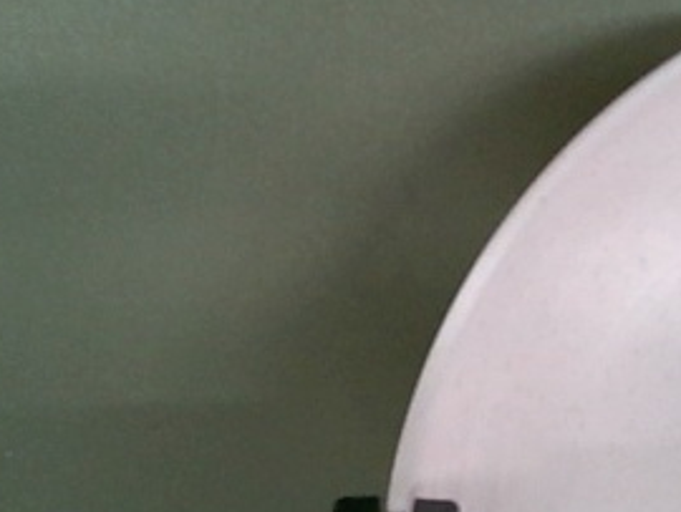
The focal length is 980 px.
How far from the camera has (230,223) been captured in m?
0.208

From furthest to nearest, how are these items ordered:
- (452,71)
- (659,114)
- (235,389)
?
1. (235,389)
2. (452,71)
3. (659,114)

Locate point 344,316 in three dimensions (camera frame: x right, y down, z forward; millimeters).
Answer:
(1, 13, 210)

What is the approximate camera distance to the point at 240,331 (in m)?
0.213

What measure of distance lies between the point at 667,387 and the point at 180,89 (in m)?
0.117

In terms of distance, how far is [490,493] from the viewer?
7.18 inches

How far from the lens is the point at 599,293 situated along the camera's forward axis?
0.189m

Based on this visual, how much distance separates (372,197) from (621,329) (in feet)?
0.189

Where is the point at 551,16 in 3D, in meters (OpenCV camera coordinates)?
(0.042, -0.048, 0.191)

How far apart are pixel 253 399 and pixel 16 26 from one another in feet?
0.299

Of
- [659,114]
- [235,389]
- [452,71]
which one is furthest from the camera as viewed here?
[235,389]

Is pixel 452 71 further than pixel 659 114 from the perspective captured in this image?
Yes

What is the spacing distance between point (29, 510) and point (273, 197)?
0.300ft

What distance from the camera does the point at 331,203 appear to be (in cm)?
20.5

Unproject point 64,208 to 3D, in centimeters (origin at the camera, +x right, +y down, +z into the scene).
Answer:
(-5.7, -1.0, 21.1)

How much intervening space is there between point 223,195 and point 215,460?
0.195ft

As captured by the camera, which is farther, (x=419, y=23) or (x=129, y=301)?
(x=129, y=301)

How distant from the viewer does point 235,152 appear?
20.5 centimetres

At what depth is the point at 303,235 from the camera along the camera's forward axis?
20.7 centimetres

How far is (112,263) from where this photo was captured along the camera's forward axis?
0.699 feet

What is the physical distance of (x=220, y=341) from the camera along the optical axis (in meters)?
0.214

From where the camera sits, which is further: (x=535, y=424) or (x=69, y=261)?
(x=69, y=261)

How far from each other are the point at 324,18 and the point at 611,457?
10.6cm
